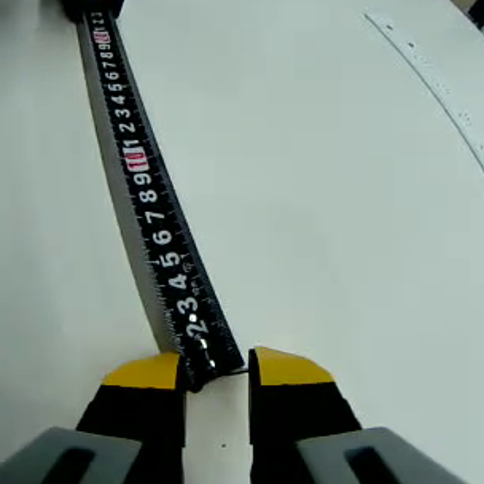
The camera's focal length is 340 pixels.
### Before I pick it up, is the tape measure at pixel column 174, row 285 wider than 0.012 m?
Yes

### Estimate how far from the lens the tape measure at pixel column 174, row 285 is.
Approximately 0.128 m

